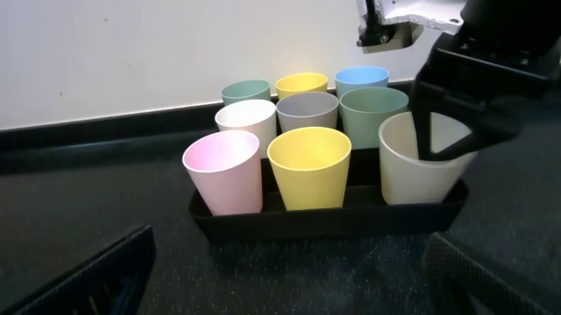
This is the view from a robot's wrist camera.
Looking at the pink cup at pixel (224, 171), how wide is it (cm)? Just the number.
6.7
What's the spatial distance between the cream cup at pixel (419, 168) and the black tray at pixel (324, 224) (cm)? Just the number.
9.7
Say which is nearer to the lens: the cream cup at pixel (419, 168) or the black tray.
cream cup
